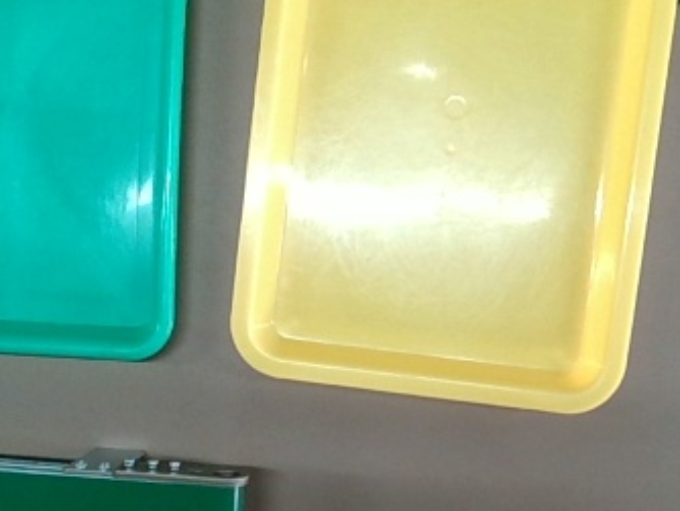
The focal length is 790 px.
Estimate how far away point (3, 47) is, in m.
0.54
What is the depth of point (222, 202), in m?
0.55
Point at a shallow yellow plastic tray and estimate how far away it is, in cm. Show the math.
Location: (467, 41)
Edges: (256, 117), (652, 163)
Size in pixels = sqrt((652 - 256)**2 + (163 - 117)**2) = 399 px
True size ~ 26.1 cm
Distance = focal length * true size / size in pixels = 790 * 26.1 / 399 = 51.7 cm
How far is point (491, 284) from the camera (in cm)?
54.7
